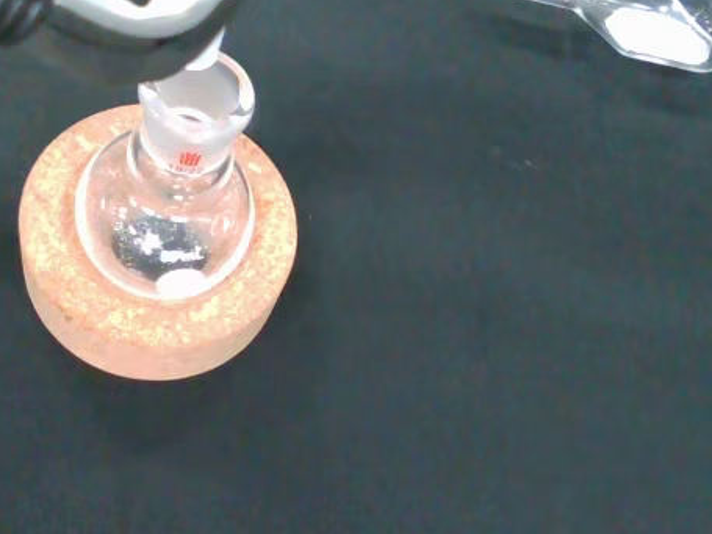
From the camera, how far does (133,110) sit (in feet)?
0.919

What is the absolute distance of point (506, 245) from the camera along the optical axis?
33.4 centimetres

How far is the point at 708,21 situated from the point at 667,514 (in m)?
0.197

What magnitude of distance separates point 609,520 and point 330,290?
0.113m

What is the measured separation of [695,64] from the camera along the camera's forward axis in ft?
1.278

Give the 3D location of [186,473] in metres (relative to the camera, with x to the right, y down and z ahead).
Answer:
(-0.048, 0.059, 0.273)

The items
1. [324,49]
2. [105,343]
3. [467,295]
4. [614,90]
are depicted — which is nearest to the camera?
[105,343]

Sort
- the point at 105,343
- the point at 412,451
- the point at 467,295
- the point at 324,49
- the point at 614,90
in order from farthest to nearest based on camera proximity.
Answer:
the point at 614,90
the point at 324,49
the point at 467,295
the point at 412,451
the point at 105,343

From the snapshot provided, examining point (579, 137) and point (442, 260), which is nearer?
point (442, 260)

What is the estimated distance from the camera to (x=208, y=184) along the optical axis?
24.1cm

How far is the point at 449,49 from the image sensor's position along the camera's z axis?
1.189 ft

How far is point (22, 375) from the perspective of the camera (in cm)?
27.1

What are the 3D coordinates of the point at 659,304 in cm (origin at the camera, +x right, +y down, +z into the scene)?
(10.6, 1.3, 34.2)

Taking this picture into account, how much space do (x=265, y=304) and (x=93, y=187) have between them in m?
0.057

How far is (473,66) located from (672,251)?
9.9 centimetres

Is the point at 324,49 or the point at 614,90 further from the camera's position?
the point at 614,90

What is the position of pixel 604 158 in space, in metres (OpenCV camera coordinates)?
(0.092, -0.040, 0.361)

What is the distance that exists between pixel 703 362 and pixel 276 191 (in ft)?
0.532

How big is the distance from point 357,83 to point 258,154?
0.073 m

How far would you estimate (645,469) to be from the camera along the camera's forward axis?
1.030ft

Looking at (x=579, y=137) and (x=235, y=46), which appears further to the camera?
(x=579, y=137)

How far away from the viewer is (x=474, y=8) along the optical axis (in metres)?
0.374

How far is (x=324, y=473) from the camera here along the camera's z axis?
0.284 metres
